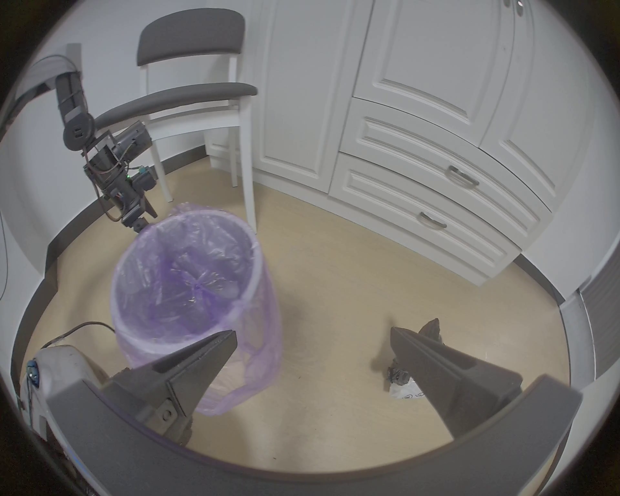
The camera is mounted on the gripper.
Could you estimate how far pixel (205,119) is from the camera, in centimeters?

26.1 centimeters

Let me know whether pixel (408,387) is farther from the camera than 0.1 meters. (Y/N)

Y

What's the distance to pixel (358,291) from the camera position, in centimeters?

47.6 centimeters

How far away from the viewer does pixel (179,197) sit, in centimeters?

66.1 centimeters

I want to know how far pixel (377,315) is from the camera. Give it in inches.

17.0 inches

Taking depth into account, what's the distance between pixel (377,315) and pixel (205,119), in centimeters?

63.5 centimeters

